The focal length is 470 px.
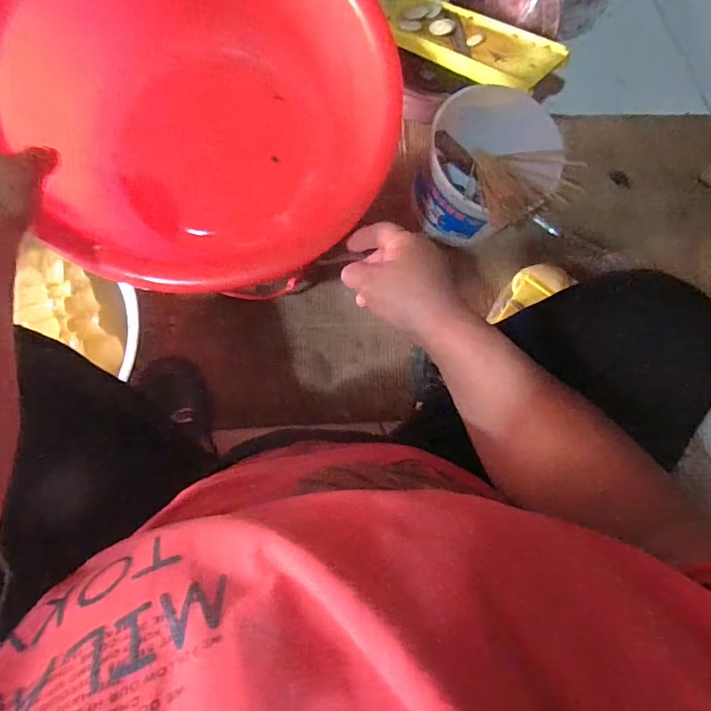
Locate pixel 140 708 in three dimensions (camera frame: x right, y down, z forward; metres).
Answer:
(-0.066, 0.108, 0.144)

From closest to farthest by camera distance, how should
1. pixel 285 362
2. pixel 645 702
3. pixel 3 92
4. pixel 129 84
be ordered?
pixel 645 702 → pixel 3 92 → pixel 129 84 → pixel 285 362

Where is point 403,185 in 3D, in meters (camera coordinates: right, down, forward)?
(0.081, -0.292, 0.811)

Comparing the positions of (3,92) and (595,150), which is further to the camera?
(595,150)

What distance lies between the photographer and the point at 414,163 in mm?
793

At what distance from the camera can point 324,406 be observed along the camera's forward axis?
0.73m

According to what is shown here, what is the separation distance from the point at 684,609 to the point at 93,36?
624 millimetres

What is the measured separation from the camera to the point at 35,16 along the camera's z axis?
433 millimetres

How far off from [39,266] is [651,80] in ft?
3.50

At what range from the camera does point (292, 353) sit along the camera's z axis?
738 millimetres

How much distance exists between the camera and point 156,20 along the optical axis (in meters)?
0.48

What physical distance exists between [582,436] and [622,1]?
91.7 centimetres

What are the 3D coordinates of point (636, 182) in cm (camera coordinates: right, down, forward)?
(47.2, -29.0, 79.5)

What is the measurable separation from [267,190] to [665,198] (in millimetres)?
666

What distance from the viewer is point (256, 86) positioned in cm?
51.7

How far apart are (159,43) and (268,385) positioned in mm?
447

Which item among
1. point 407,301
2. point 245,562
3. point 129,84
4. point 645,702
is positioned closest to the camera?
point 645,702

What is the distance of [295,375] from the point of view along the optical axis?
734 mm

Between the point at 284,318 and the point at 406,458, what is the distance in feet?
1.48

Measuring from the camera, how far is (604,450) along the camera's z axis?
0.30 metres

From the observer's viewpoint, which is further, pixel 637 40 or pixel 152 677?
pixel 637 40

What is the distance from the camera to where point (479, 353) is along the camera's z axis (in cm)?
33.4

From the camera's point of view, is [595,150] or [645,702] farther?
[595,150]
